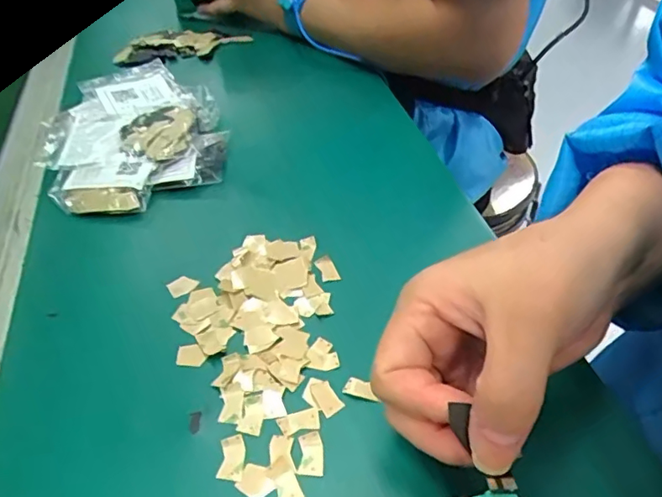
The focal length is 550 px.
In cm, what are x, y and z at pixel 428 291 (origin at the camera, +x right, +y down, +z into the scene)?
(4.0, 1.8, 22.9)

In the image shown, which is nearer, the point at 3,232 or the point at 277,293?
the point at 277,293

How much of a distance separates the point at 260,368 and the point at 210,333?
0.129ft

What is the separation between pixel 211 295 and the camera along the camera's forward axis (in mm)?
328

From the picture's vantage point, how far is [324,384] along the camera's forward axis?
0.283 metres

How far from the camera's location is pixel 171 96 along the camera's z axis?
46.9cm

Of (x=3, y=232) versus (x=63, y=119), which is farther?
(x=63, y=119)

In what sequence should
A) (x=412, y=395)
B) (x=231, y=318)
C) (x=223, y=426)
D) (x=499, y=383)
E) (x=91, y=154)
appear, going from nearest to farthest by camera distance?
(x=499, y=383)
(x=412, y=395)
(x=223, y=426)
(x=231, y=318)
(x=91, y=154)

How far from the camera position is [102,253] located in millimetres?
367

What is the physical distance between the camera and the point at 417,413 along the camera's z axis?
22.2 centimetres

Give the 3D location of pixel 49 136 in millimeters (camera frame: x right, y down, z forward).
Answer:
(-217, -87, 427)

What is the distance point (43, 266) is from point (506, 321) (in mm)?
291

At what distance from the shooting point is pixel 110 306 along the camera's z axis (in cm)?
33.0

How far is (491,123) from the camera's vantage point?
68.1 centimetres

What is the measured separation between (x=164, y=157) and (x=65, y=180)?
70 millimetres

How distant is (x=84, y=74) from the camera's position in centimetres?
84.7

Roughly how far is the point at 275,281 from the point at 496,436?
0.175 meters

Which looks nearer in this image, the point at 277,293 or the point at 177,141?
the point at 277,293

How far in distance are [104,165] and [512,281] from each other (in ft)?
1.015

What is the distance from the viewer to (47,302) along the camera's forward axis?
0.327 m

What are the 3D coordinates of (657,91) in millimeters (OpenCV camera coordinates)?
(197, -95, 333)

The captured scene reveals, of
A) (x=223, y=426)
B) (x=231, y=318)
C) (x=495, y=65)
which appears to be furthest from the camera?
(x=495, y=65)

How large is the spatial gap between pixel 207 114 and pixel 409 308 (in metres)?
0.306
